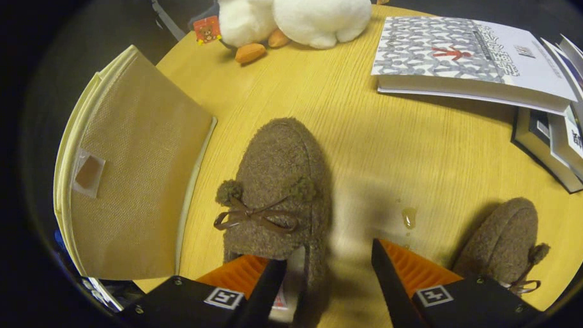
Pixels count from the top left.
The range from the camera to the spot at pixel (198, 76) is 34.9cm.
Going straight from the spot at pixel (390, 134) to the spot at pixel (275, 203) covers 14.0cm.
The depth of the spot at pixel (191, 39) is 45.1cm.
